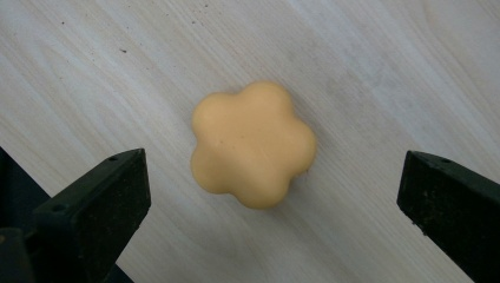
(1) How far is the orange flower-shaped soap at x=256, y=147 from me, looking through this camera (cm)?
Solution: Roughly 12.0 cm from the viewpoint.
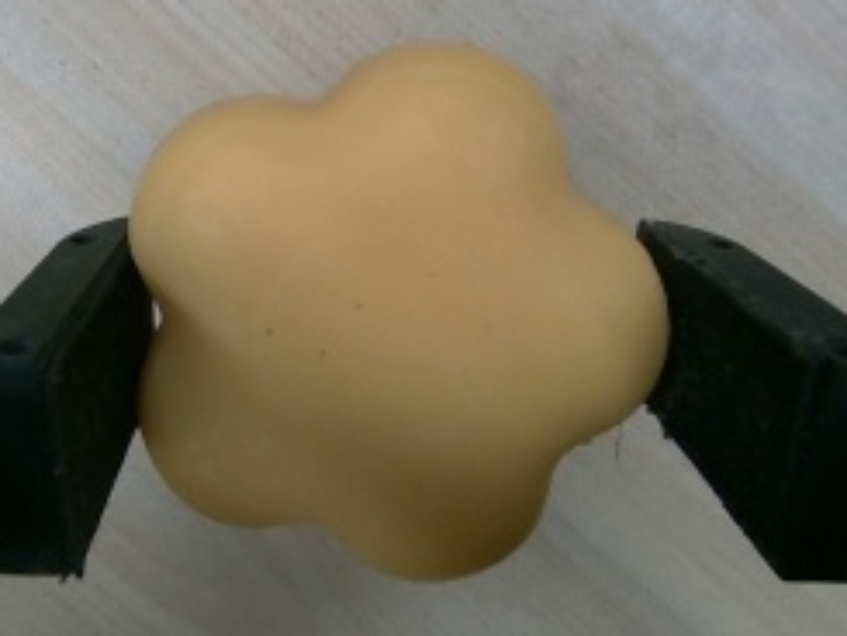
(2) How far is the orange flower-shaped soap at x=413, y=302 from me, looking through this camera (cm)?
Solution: Roughly 7.6 cm from the viewpoint.
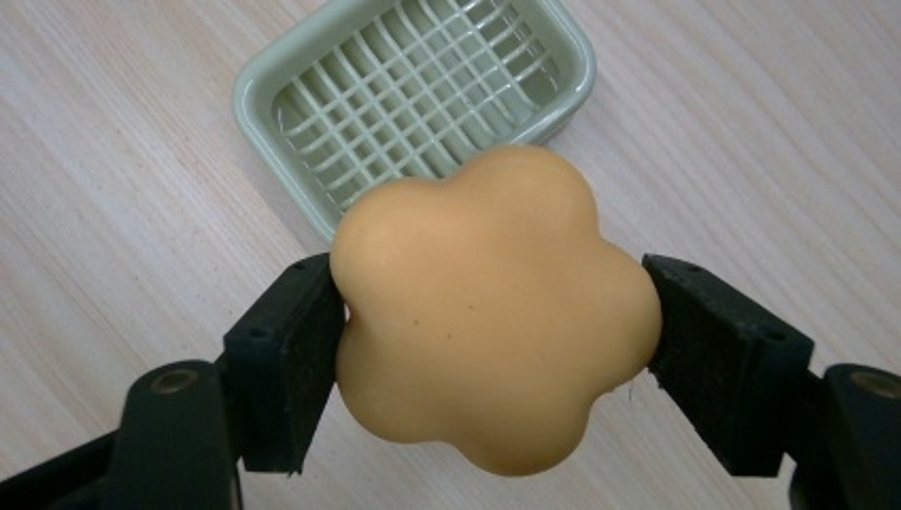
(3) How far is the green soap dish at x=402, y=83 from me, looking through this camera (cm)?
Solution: Roughly 18.5 cm from the viewpoint.
